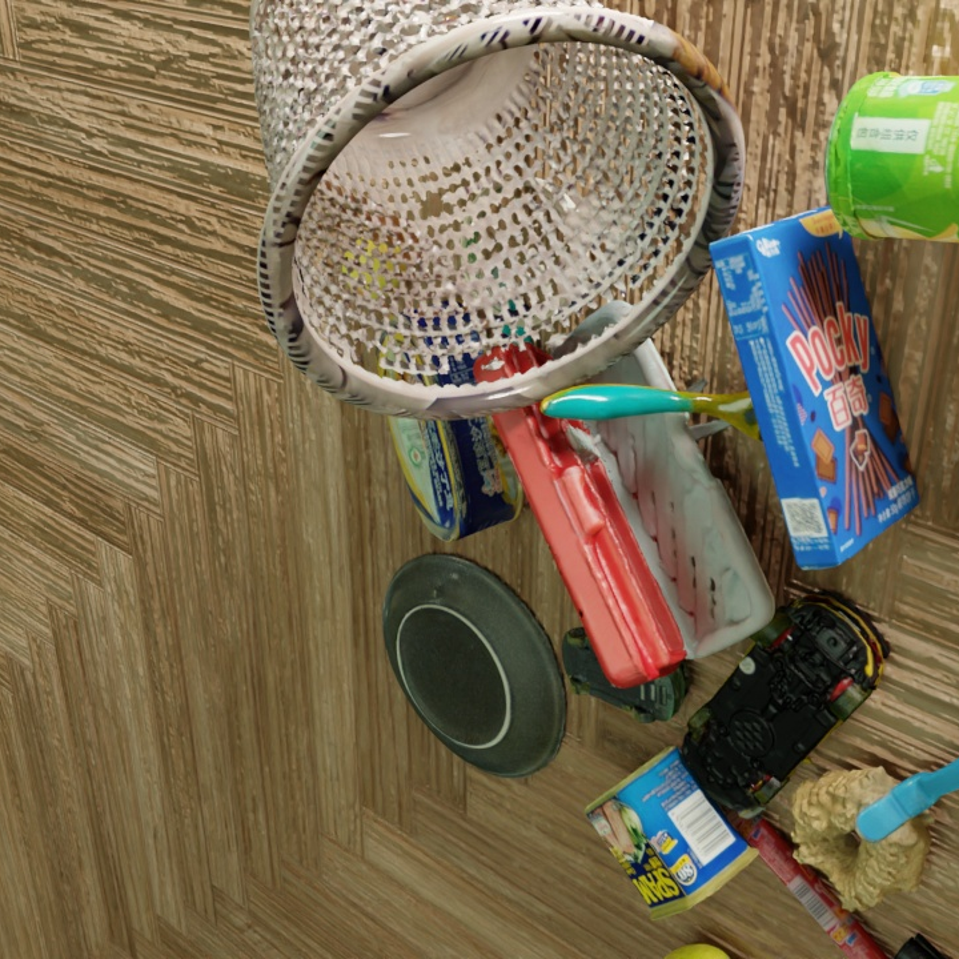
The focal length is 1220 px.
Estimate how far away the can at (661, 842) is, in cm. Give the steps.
Opposite edges: (627, 776), (712, 893)
Physical size across the line of sight: about 9.1 cm
Size in the image = sqrt((712 - 627)^2 + (893 - 776)^2) = 145 px
Distance from the camera = focal length * physical size / size in the image = 1220 * 9.1 / 145 = 76.6 cm
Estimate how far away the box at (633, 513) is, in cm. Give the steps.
Opposite edges: (603, 372), (728, 647)
Physical size across the line of sight: about 16.6 cm
Size in the image = sqrt((728 - 603)^2 + (647 - 372)^2) = 302 px
Distance from the camera = focal length * physical size / size in the image = 1220 * 16.6 / 302 = 67.1 cm
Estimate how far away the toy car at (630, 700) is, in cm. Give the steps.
Opposite edges: (560, 646), (688, 691)
Physical size across the line of sight: about 8.5 cm
Size in the image = sqrt((688 - 560)^2 + (691 - 646)^2) = 136 px
Distance from the camera = focal length * physical size / size in the image = 1220 * 8.5 / 136 = 76.2 cm
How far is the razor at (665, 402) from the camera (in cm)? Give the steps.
Opposite edges: (544, 399), (757, 420)
Physical size across the line of sight: about 11.1 cm
Size in the image = sqrt((757 - 544)^2 + (420 - 399)^2) = 214 px
Distance from the camera = focal length * physical size / size in the image = 1220 * 11.1 / 214 = 63.3 cm
